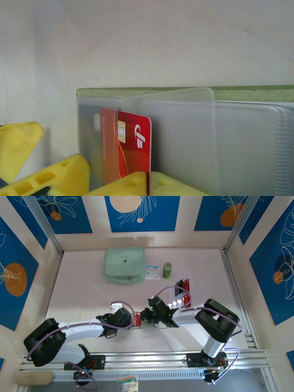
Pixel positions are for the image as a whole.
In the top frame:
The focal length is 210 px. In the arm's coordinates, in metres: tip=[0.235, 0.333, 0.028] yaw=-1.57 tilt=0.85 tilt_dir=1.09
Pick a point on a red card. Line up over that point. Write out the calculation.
Red card: at (133, 145)
Spot straight below the gripper: (164, 175)
Error right in the image ≈ -0.016 m
Error up in the image ≈ 0.013 m
Image right, in the arm's axes = (cos(yaw), sin(yaw)) = (cos(-1.57), sin(-1.57)) = (0.001, -1.000)
Image up, in the arm's axes = (-sin(yaw), cos(yaw)) = (1.000, 0.001)
Move = error right · image right + error up · image up = -0.016 · (0.001, -1.000) + 0.013 · (1.000, 0.001) = (0.013, 0.016) m
Goal = tip + move = (0.235, 0.333) + (0.013, 0.016) = (0.248, 0.349) m
Length of the move = √(0.013² + 0.016²) = 0.021 m
Lined up before the move (within 0.02 m)? 0.021 ≥ 0.02, so no
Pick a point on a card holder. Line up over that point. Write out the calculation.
Card holder: at (199, 92)
Spot straight below the gripper: (164, 175)
Error right in the image ≈ 0.016 m
Error up in the image ≈ 0.041 m
Image right, in the arm's axes = (cos(yaw), sin(yaw)) = (cos(-1.57), sin(-1.57)) = (0.001, -1.000)
Image up, in the arm's axes = (-sin(yaw), cos(yaw)) = (1.000, 0.001)
Move = error right · image right + error up · image up = 0.016 · (0.001, -1.000) + 0.041 · (1.000, 0.001) = (0.041, -0.016) m
Goal = tip + move = (0.235, 0.333) + (0.041, -0.016) = (0.276, 0.317) m
Length of the move = √(0.041² + (-0.016)²) = 0.044 m
Lined up before the move (within 0.02 m)? 0.044 ≥ 0.02, so no
